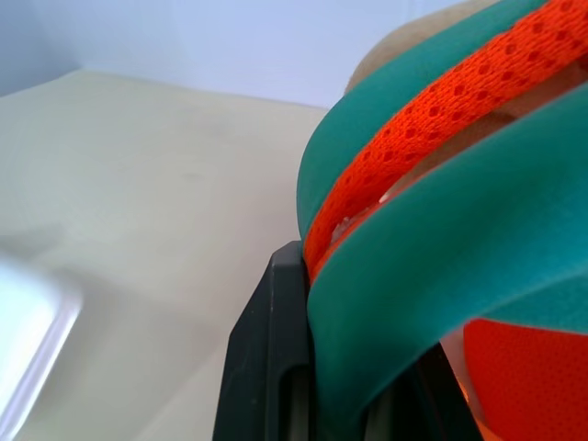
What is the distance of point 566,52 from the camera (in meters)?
0.059

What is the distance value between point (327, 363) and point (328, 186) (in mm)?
35

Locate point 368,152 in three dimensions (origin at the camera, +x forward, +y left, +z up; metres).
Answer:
(0.071, -0.016, 0.013)

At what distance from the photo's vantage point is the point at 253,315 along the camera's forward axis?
6.7 centimetres

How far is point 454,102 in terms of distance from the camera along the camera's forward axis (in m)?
0.063

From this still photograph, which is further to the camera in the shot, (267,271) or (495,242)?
(267,271)

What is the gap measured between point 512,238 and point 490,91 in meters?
0.027

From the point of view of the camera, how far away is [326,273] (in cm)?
6.2

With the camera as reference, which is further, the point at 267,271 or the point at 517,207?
the point at 267,271

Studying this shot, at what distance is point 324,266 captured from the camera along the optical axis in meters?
0.063

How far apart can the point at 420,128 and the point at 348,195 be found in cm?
1.8

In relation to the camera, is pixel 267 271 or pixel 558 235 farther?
pixel 267 271

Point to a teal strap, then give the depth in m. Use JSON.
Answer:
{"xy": [413, 276], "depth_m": 0.058}

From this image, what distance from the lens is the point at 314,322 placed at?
2.44 inches

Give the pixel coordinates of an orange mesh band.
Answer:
[441, 118]

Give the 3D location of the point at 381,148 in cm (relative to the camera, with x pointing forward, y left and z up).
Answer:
(7.0, -1.8, 1.4)

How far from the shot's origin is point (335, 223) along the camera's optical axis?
0.072m

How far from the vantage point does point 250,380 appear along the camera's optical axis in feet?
0.187
